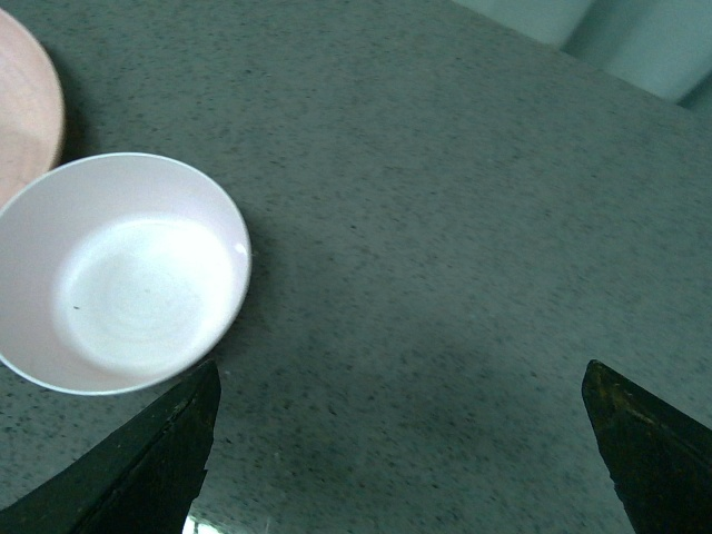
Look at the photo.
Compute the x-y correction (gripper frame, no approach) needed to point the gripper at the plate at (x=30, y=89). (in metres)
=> 0.221 metres to the left, then 0.030 metres up
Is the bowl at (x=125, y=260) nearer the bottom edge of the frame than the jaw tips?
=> no
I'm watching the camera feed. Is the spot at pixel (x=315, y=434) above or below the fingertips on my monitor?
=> below
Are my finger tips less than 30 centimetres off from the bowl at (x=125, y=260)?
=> yes
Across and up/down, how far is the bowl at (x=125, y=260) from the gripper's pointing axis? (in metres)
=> 0.142 metres to the left, then 0.052 metres down
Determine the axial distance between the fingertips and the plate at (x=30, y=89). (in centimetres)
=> about 23.1 centimetres
